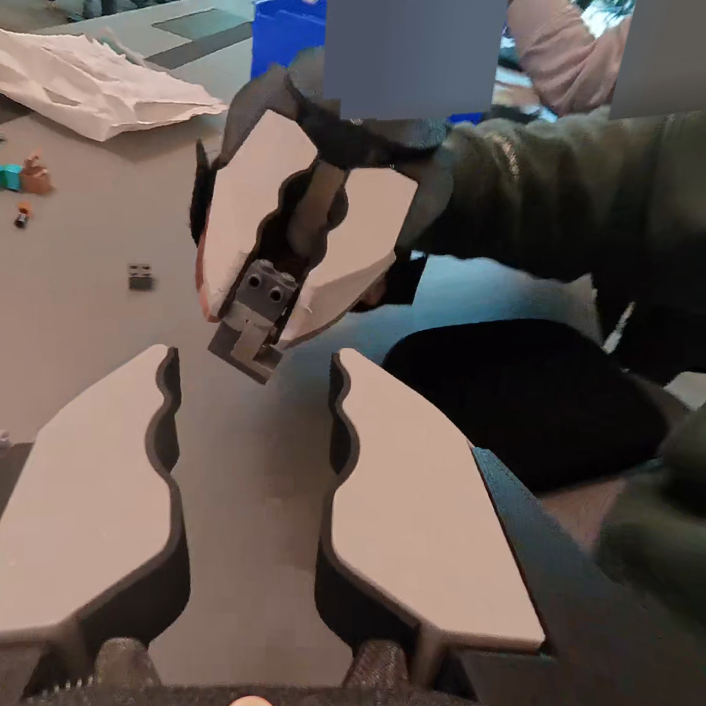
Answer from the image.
<question>Give the depth of the point at <283, 325> relative to the camera.</question>
<answer>Around 165 mm</answer>
<question>Give me the range from the camera to the point at <460, 317>.</question>
<answer>Around 418 mm</answer>
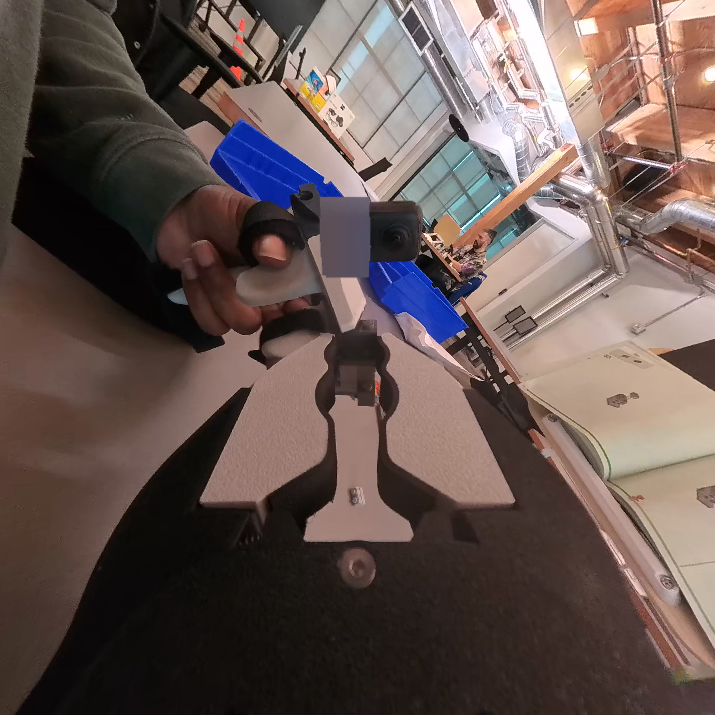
<question>Give the depth of the point at <610, 57> relative to the camera.</question>
<answer>Around 3308 mm</answer>
<question>Give me the range from the camera to the point at <73, 138>.</question>
<answer>Around 211 mm</answer>
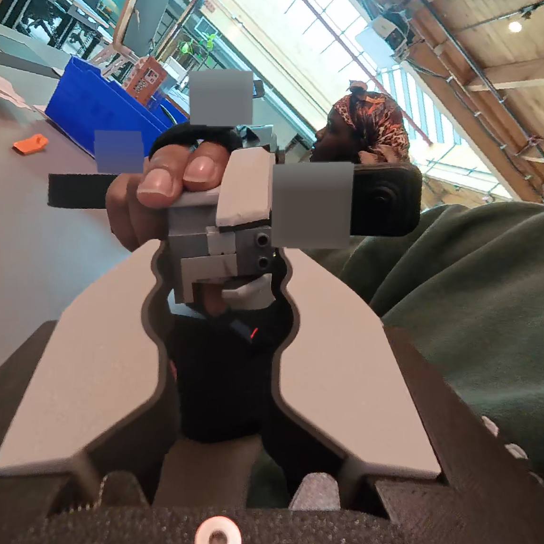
<question>Give the depth of the point at <211, 184> relative to the camera.</question>
<answer>Around 154 mm</answer>
<question>Give me the range from the camera to the point at <137, 22>.</question>
<answer>Around 935 mm</answer>
